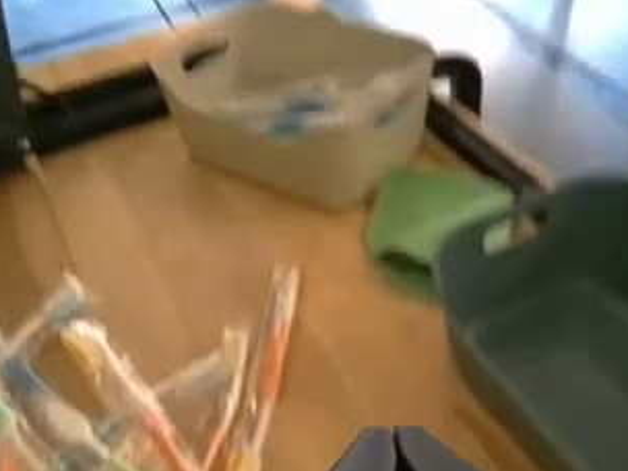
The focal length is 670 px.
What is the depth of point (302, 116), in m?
0.531
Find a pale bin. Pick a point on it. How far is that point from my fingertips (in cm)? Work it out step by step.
Where the fingertips would meet: at (402, 447), depth ≈ 10.9 cm
Pale bin: at (290, 89), depth ≈ 54.5 cm
Ahead = object depth - fingertip depth = 54.5 - 10.9 = 43.6 cm
Right of the fingertips ≈ -4.9 cm
Down from the fingertips ≈ -21.7 cm
Distance = √(ahead² + right² + down²) = √(43.6² + (-4.9)² + (-21.7)²) = 48.9 cm
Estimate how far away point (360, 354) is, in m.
0.414
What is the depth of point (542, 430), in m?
0.313
